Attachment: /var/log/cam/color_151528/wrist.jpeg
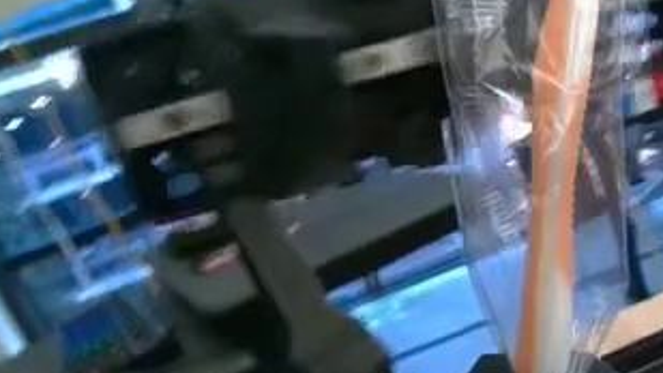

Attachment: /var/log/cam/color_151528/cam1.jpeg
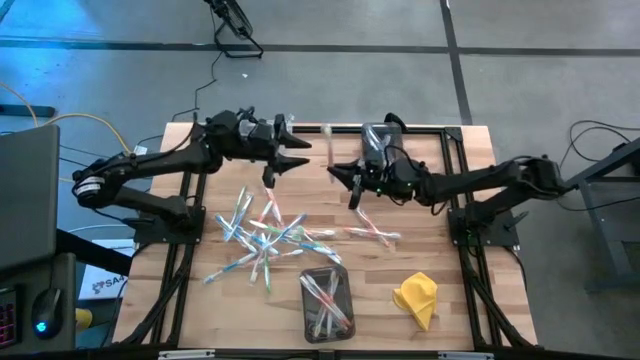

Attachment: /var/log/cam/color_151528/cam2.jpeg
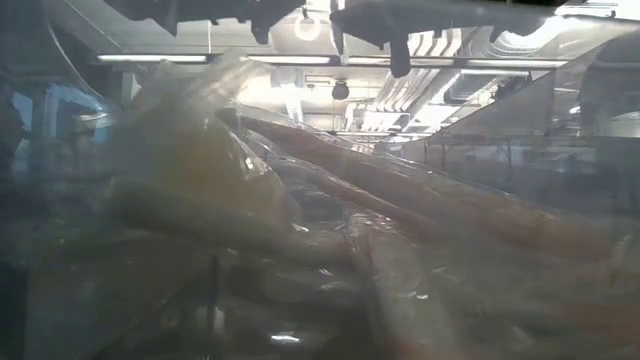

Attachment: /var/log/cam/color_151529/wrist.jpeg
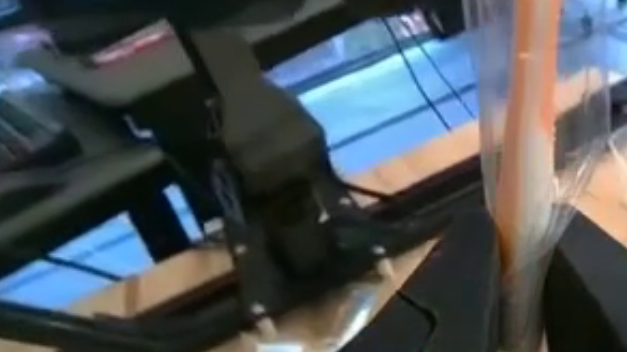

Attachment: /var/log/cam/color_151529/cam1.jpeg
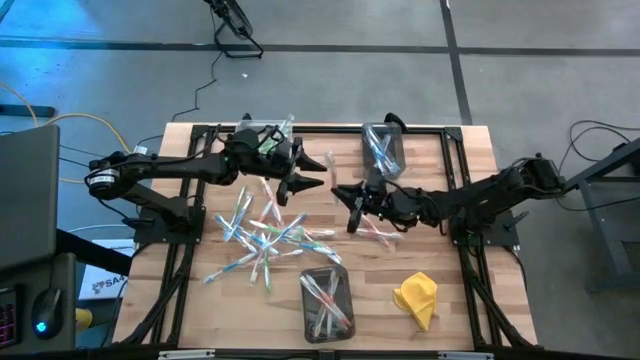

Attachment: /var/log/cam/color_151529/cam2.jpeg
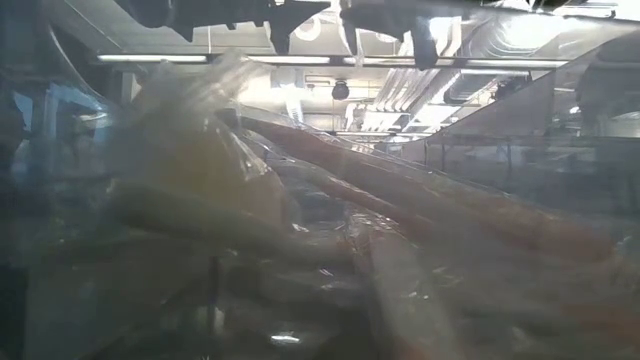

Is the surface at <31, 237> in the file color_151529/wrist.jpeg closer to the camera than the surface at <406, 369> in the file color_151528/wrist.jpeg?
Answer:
Yes
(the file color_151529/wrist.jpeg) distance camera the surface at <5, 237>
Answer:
80.3 centimetres
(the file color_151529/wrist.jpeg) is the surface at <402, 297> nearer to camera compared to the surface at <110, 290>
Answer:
Yes
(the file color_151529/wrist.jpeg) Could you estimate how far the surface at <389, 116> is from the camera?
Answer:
325.5 centimetres
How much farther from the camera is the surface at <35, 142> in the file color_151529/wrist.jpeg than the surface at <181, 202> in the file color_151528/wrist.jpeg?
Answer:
74.9 centimetres
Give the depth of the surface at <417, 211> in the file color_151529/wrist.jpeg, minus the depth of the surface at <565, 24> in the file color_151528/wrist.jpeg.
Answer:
56.5 centimetres
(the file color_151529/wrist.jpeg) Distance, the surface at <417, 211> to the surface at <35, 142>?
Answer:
55.8 centimetres
